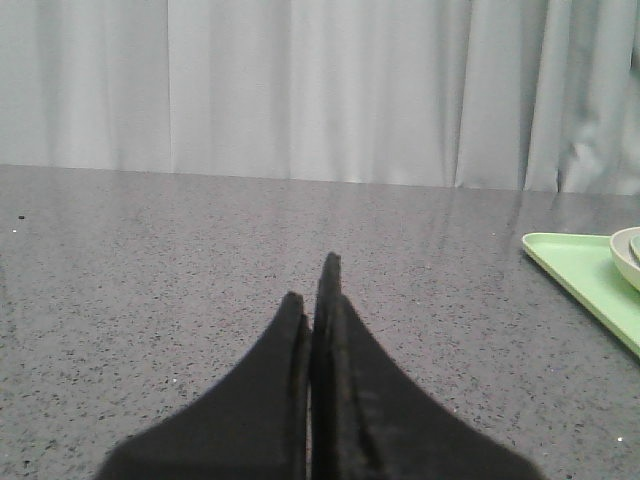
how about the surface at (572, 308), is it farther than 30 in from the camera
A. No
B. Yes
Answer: A.
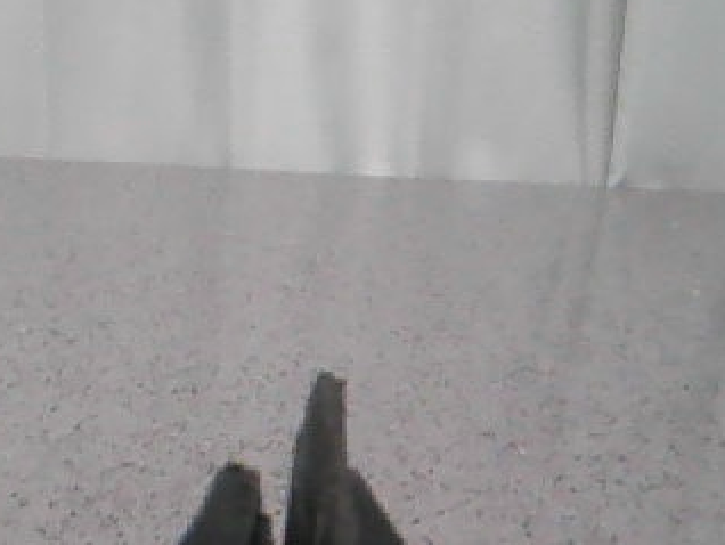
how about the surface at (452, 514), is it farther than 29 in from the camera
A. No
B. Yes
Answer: A.
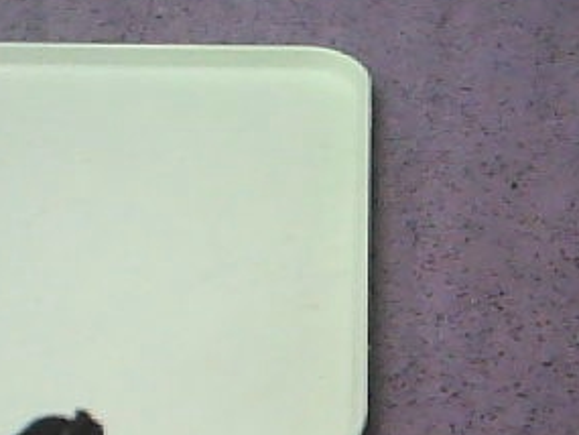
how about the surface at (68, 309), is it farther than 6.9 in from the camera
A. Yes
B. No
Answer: A.
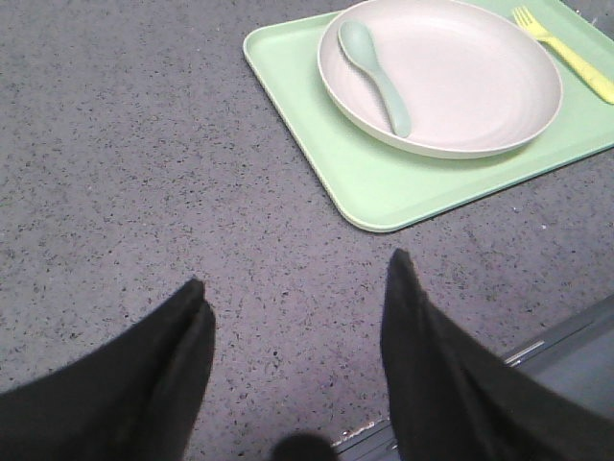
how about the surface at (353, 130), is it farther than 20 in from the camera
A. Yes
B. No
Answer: B.
